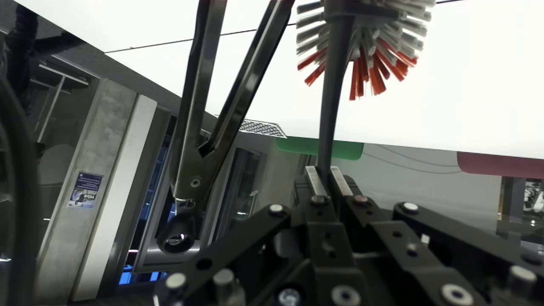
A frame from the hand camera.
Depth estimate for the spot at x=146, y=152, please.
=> 4.52 meters.
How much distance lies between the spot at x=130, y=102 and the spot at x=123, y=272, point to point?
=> 2.79 meters.
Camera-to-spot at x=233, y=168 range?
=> 6.65 meters.
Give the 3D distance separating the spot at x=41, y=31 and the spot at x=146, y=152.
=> 2.12 meters.
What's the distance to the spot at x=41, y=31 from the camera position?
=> 2.76 meters.
